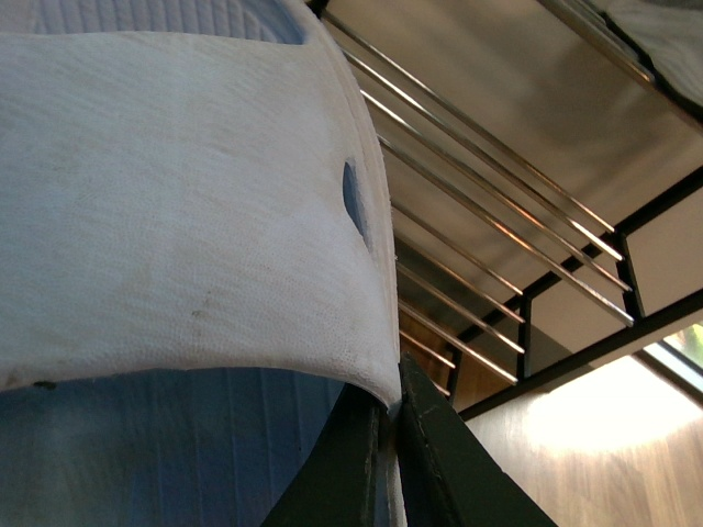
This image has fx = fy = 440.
Give me the range from the camera to the spot at 612,504. No need to be exact.
Answer: It's 78 cm away.
Depth-wise, how much farther is the spot at 196,472 than the spot at 376,325? No need to be exact.
Answer: About 3 cm.
Find the depth of the spot at 183,217. No need to be exact.
Answer: 7 cm.
How far is the spot at 196,472 away from the spot at 38,224? No need to be exact.
Answer: Roughly 8 cm in a straight line.
i need the depth for the spot at 60,163
No need to be exact.
Answer: The spot at 60,163 sits about 7 cm away.
